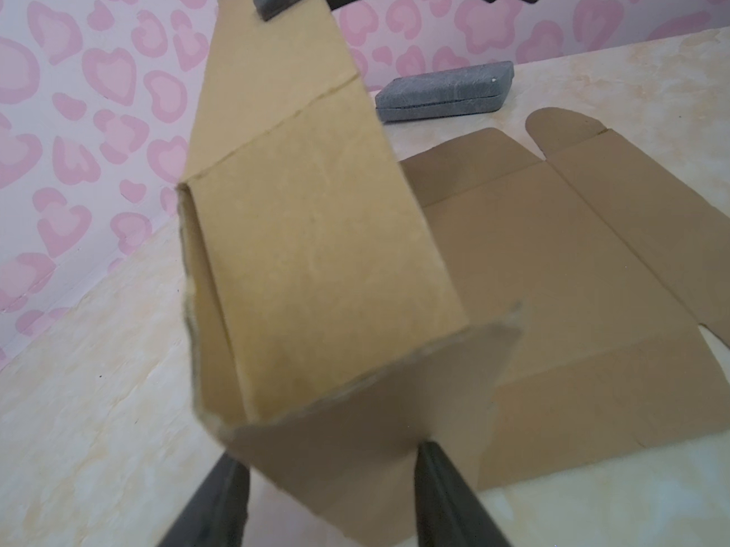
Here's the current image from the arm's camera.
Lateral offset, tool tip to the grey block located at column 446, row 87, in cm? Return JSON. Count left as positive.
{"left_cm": -14.3}

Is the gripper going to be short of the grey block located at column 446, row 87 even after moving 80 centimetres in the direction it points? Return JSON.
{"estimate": false}

